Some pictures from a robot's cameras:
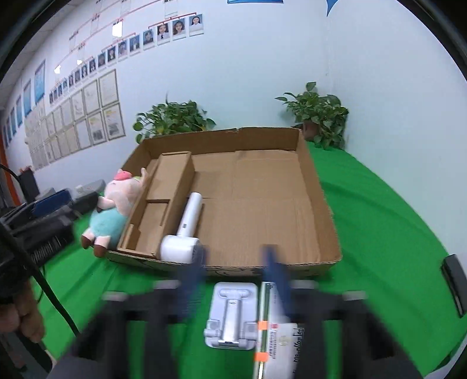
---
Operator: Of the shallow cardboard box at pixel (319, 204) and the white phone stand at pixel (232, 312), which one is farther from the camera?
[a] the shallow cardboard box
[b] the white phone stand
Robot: [a]
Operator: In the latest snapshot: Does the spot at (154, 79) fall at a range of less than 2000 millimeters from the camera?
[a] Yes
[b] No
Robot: [a]
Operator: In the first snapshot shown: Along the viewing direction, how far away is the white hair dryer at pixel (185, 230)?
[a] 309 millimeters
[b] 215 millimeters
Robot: [a]
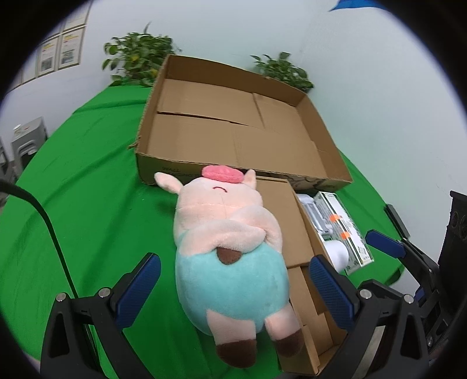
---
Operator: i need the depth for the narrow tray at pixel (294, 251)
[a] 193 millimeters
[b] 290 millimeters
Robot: [a]
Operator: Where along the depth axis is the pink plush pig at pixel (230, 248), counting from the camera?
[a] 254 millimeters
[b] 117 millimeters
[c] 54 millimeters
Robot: [b]
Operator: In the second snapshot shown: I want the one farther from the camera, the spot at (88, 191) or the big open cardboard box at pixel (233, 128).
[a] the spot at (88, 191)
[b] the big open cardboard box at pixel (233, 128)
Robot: [b]
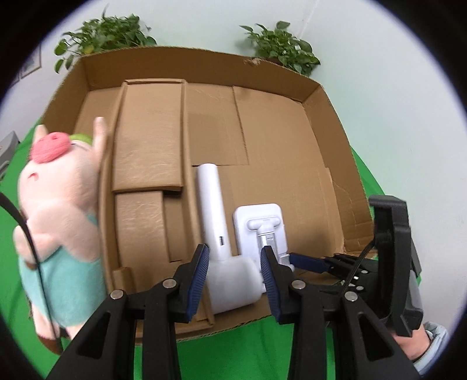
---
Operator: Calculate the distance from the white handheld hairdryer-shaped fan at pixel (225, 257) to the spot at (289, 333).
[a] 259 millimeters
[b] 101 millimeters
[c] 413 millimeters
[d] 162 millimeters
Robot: [d]
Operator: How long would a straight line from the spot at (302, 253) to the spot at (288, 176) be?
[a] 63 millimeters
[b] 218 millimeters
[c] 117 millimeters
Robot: [c]
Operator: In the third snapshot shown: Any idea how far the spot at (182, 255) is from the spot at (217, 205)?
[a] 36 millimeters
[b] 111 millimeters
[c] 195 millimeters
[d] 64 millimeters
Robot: [d]
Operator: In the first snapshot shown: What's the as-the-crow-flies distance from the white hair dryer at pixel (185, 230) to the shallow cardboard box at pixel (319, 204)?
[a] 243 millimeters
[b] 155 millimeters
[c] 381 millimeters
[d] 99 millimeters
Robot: [a]
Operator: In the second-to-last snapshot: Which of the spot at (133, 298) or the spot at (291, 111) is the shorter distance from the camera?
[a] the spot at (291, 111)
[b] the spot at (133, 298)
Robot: [b]
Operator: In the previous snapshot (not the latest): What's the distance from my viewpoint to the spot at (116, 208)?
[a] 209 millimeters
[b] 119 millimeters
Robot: [a]
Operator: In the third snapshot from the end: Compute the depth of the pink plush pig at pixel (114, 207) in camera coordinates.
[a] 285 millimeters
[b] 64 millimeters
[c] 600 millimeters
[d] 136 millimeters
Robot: [a]
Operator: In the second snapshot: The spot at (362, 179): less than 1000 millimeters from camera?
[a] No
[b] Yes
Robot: [b]
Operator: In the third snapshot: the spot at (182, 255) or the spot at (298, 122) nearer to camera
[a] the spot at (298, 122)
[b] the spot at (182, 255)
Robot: [b]
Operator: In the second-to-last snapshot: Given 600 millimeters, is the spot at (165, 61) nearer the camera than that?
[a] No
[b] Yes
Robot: [b]
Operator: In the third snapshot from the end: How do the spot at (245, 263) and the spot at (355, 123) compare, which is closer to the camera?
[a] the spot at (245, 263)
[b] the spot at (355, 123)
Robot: [a]
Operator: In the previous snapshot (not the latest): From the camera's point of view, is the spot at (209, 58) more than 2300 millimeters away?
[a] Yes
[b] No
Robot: [b]
